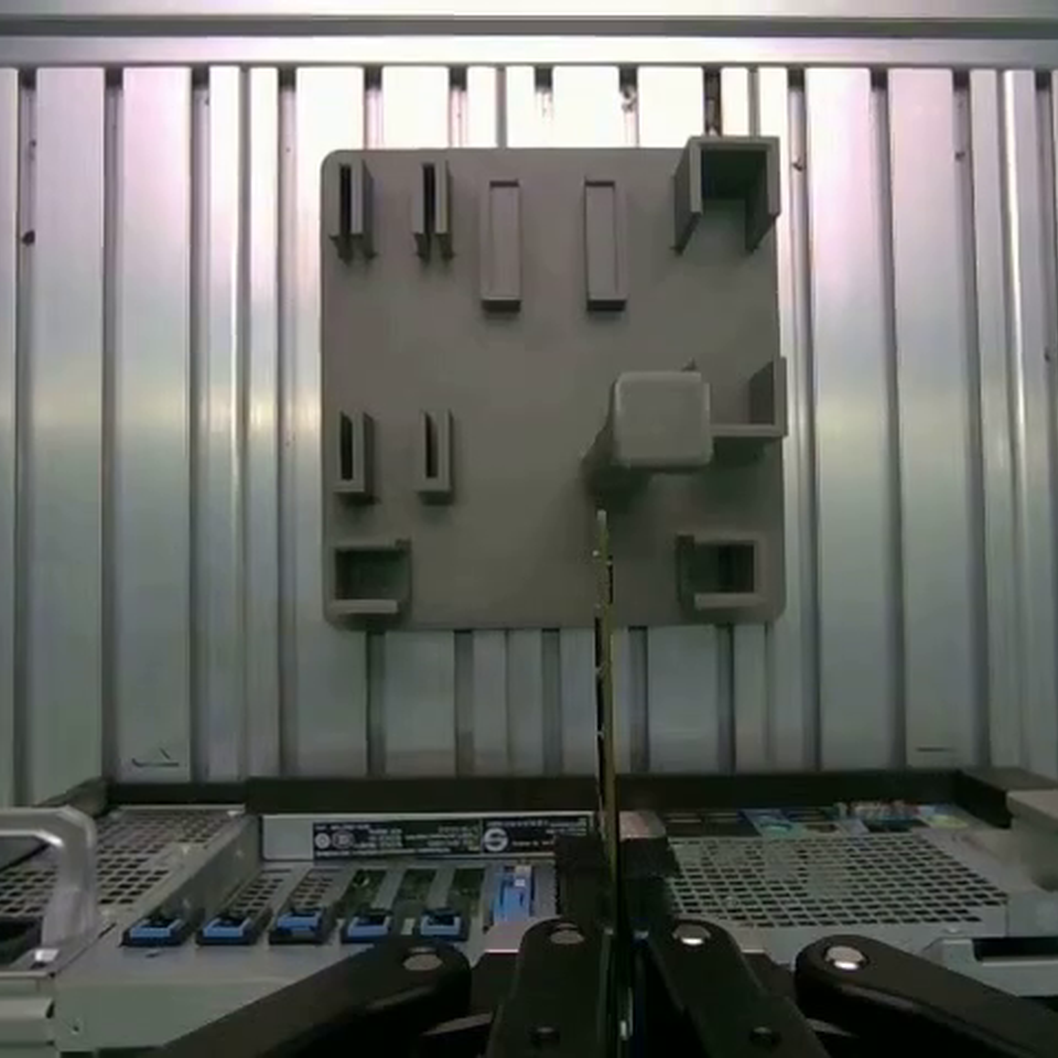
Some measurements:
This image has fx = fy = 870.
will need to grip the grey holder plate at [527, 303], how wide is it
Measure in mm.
roughly 201 millimeters
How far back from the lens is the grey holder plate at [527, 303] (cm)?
roughly 39.4 centimeters
